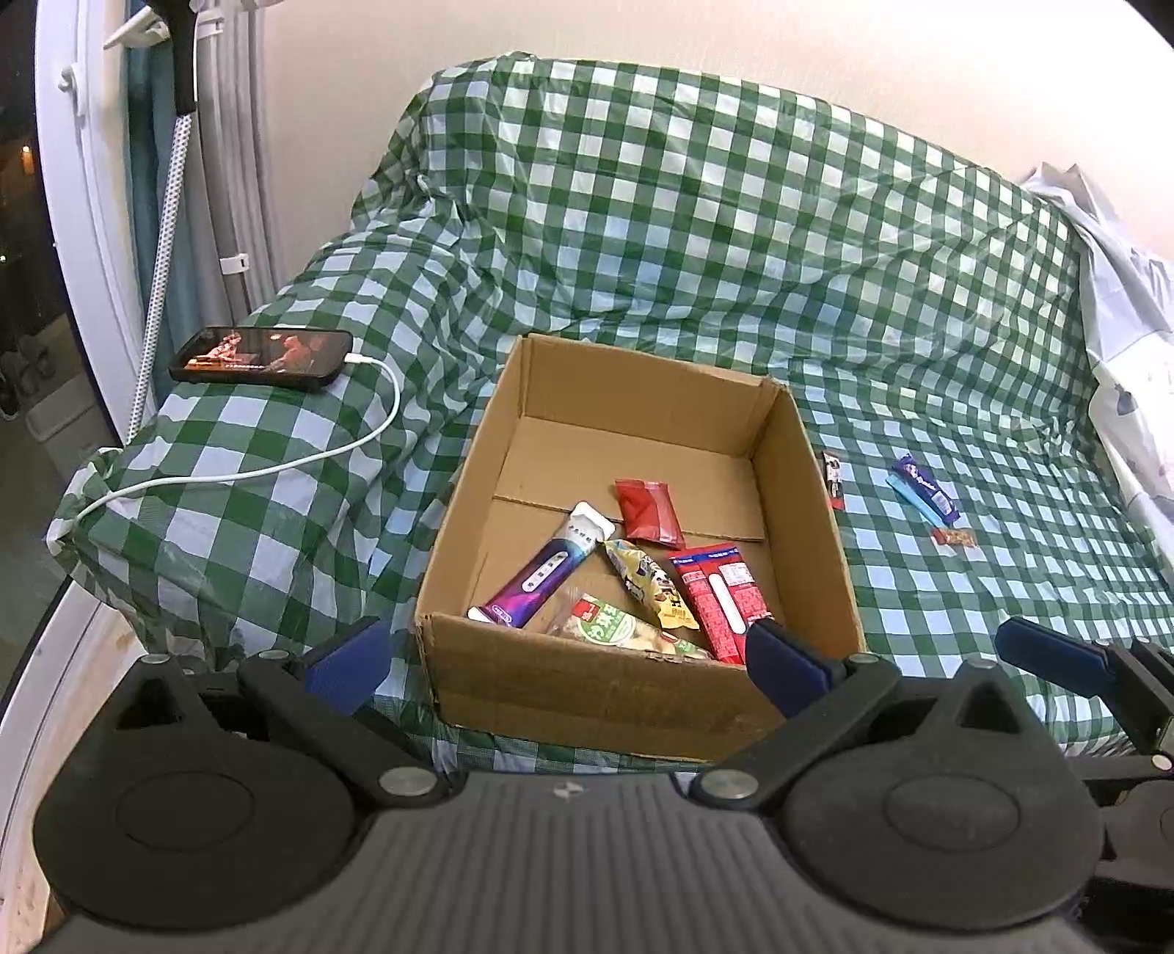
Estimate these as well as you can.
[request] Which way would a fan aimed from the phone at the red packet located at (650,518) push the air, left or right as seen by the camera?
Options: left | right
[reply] right
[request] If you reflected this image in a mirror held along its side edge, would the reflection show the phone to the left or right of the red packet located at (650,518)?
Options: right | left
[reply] right
